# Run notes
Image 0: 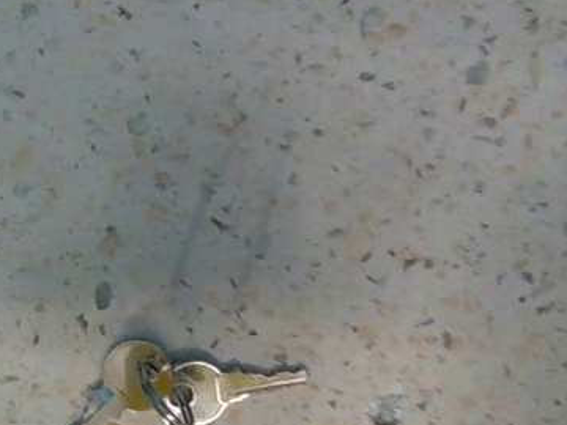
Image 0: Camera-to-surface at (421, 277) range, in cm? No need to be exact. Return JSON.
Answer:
{"result_cm": 13}
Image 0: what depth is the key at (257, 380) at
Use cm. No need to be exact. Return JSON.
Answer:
{"result_cm": 12}
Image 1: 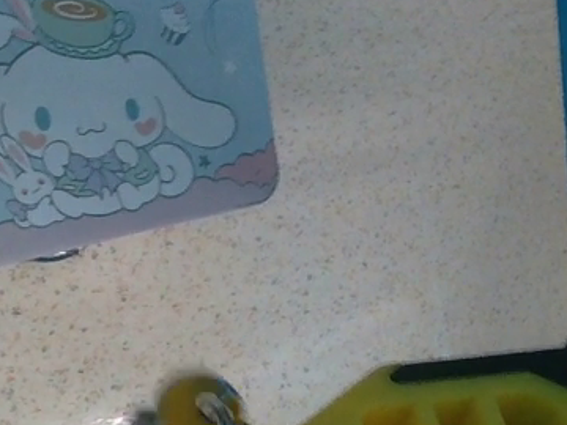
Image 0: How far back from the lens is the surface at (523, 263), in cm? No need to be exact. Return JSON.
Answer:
{"result_cm": 13}
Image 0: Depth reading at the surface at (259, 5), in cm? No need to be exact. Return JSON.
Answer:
{"result_cm": 12}
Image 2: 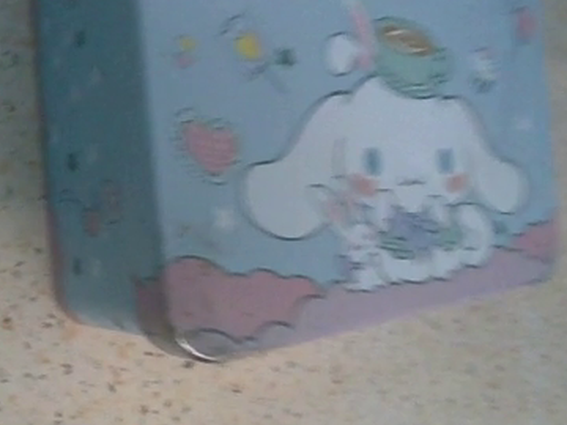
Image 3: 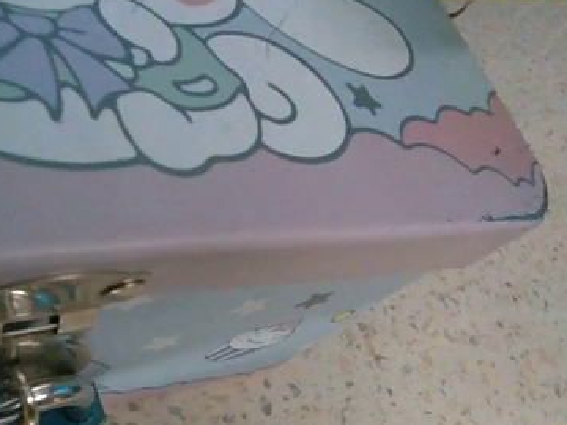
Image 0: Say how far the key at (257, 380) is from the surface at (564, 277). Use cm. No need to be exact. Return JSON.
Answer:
{"result_cm": 7}
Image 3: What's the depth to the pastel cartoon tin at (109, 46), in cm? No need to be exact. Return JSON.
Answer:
{"result_cm": 7}
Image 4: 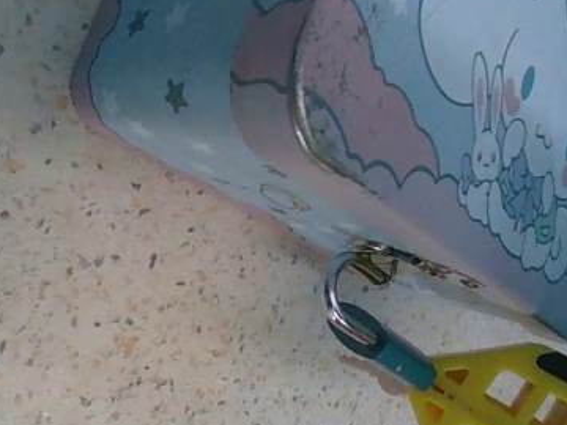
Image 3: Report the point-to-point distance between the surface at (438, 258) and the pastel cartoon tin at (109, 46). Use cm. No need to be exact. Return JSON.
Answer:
{"result_cm": 6}
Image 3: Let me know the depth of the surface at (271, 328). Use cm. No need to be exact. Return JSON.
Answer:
{"result_cm": 11}
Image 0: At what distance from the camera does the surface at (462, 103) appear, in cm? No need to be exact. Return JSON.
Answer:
{"result_cm": 13}
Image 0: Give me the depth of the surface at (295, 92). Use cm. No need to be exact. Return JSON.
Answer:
{"result_cm": 12}
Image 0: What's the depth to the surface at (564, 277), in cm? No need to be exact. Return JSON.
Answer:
{"result_cm": 13}
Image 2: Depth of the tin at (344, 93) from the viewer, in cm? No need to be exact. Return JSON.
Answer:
{"result_cm": 17}
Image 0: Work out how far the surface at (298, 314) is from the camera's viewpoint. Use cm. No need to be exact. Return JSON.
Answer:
{"result_cm": 12}
